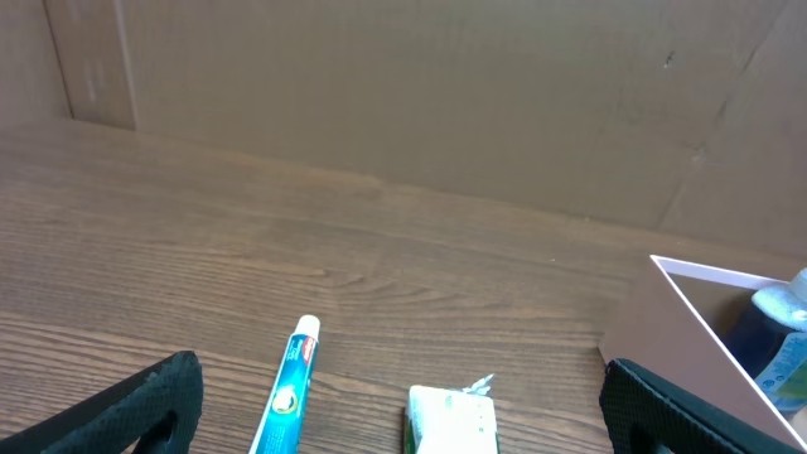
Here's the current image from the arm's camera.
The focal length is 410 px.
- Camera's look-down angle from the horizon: 29°
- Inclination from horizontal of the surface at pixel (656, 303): 88°
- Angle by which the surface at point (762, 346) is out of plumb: 6°
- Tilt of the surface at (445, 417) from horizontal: 1°
